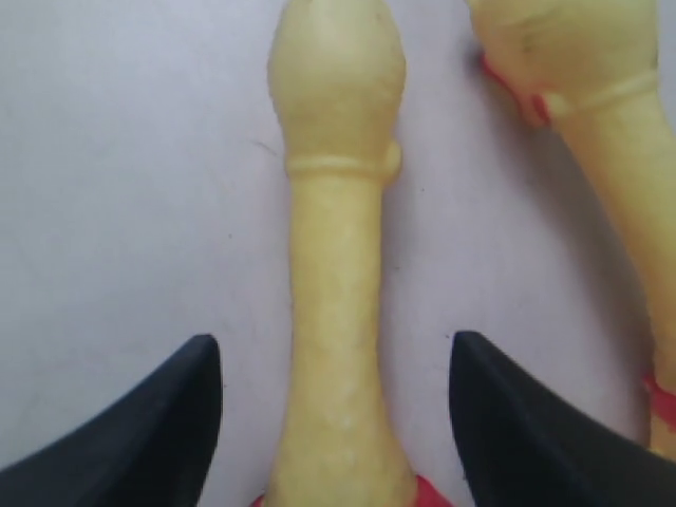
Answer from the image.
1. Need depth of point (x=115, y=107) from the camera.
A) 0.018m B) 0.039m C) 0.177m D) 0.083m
C)
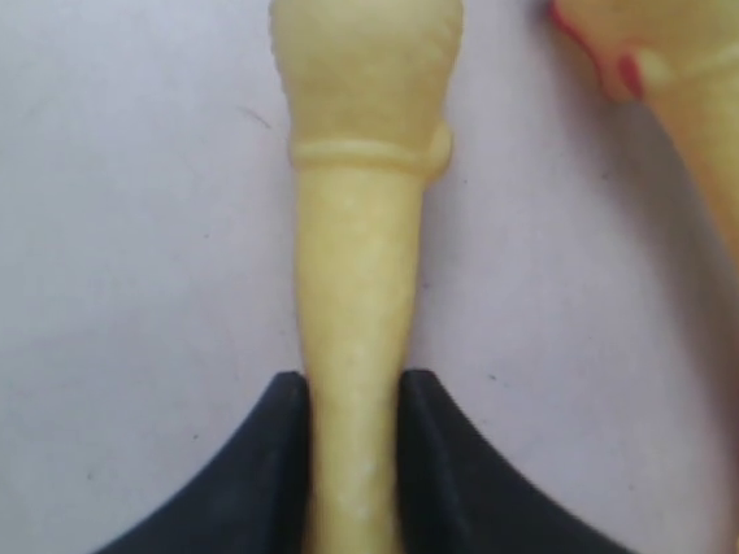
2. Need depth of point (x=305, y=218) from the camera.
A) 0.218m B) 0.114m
B)
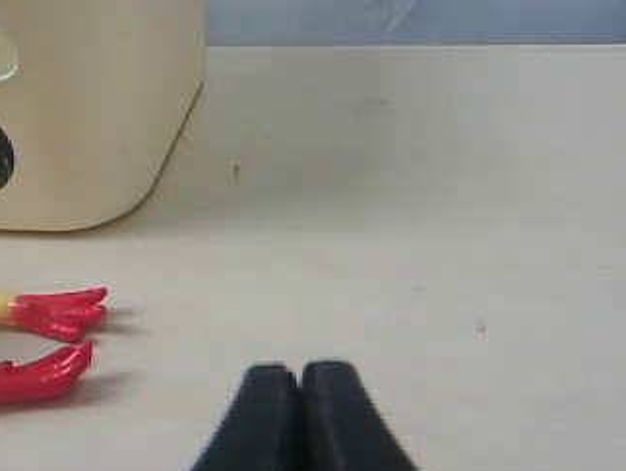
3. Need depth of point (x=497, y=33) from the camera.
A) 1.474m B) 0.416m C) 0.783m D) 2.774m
C)
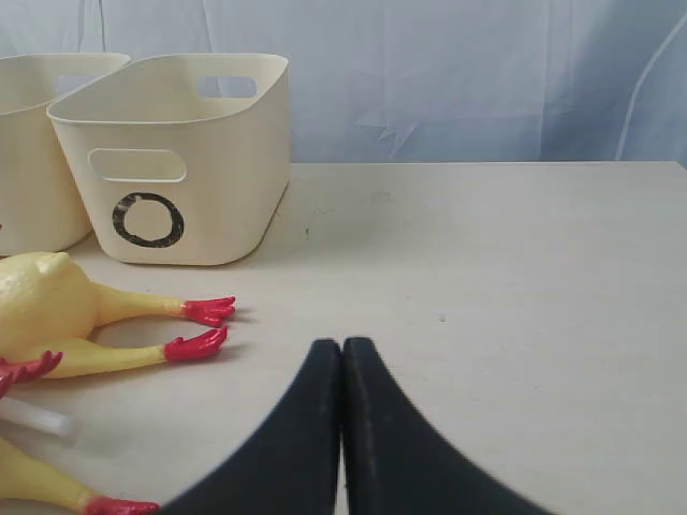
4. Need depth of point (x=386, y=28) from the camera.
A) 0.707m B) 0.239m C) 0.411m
A)
